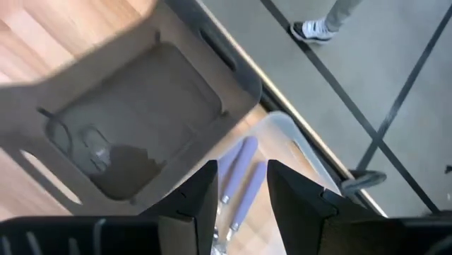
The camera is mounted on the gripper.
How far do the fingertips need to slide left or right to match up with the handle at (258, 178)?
From here, 0.033 metres to the right.
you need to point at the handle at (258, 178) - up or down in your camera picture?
Go down to aim at the handle at (258, 178).
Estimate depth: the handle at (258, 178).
Looks like 0.304 metres.
